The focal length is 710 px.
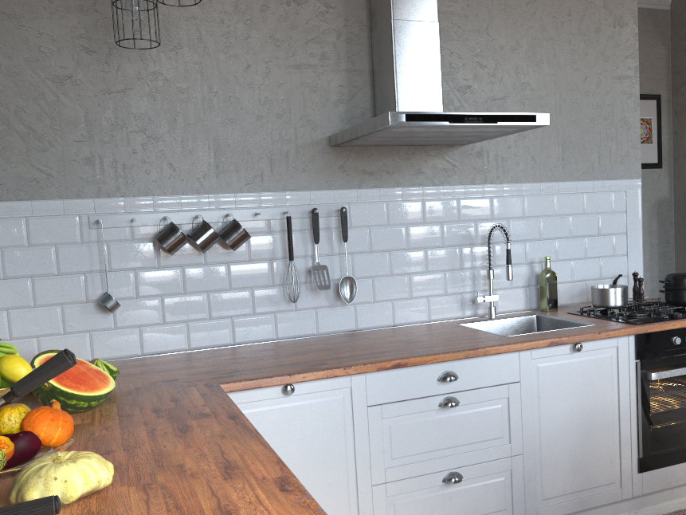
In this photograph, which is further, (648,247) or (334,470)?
(648,247)

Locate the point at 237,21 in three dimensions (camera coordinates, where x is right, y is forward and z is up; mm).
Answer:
(-454, 3136, 1025)

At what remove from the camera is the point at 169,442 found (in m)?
1.76

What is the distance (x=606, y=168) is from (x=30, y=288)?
2900 millimetres

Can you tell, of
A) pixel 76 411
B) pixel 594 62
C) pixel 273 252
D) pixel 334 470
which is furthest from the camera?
pixel 594 62

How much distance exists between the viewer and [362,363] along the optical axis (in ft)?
8.40

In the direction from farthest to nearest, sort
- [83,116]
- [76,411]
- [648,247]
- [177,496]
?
[648,247], [83,116], [76,411], [177,496]

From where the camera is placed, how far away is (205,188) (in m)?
3.11

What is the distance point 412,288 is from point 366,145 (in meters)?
0.71

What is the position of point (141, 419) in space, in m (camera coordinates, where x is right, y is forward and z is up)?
(-0.56, 1.99, -0.45)

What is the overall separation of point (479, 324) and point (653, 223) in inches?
150

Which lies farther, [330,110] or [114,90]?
[330,110]

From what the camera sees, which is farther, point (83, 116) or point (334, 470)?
point (83, 116)

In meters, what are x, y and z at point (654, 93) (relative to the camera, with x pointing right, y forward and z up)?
(2.86, 6.35, 1.51)

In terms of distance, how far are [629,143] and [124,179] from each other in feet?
8.72

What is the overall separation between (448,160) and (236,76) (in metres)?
1.09

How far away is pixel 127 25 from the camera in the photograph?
9.82 ft

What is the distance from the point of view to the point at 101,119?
297cm

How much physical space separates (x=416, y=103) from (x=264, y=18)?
0.76 metres

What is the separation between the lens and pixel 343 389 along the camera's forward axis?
2560mm

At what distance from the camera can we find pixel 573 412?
9.49 feet

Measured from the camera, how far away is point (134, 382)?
2.49 metres

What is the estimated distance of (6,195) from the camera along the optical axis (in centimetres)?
287
